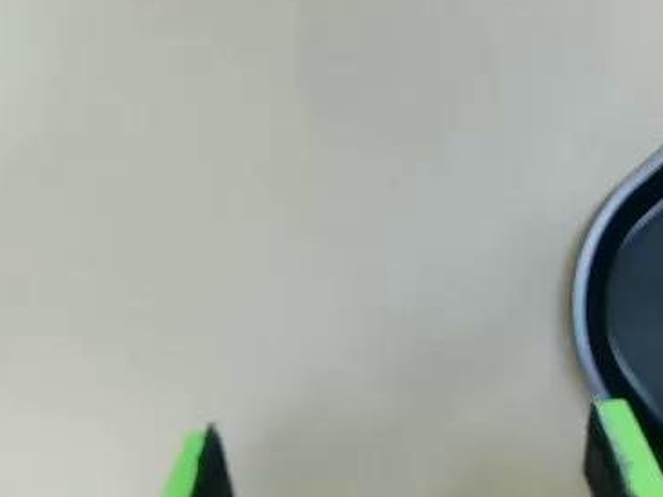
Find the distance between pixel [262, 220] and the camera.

26.2 cm

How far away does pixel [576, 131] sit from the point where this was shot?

23.6 cm

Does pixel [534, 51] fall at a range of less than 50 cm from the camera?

yes

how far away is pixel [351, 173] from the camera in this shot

25.5 cm

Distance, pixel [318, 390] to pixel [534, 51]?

15.6 cm

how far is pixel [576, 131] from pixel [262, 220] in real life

12.7 cm

